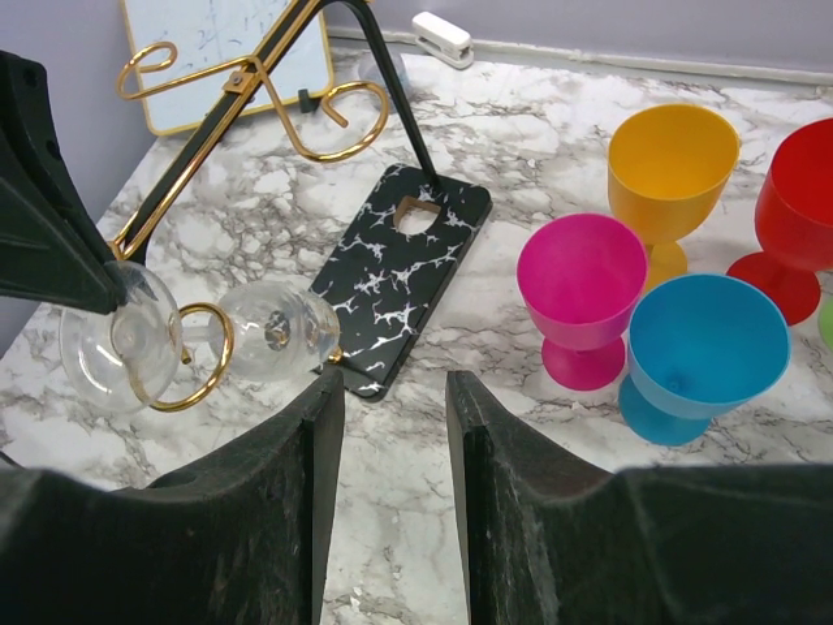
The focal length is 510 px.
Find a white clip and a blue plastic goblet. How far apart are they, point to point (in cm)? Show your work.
White clip: at (440, 38), depth: about 66.1 cm
Blue plastic goblet: at (710, 337), depth: about 34.2 cm
Gap in the image plane: about 41.0 cm
Depth gap = 66.1 - 34.2 = 31.9 cm
Total distance = sqrt(gap in the image plane^2 + depth gap^2) = sqrt(41.0^2 + 31.9^2) = 51.9 cm
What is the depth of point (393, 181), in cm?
60.1
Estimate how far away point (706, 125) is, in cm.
36.0
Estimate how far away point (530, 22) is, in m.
0.638
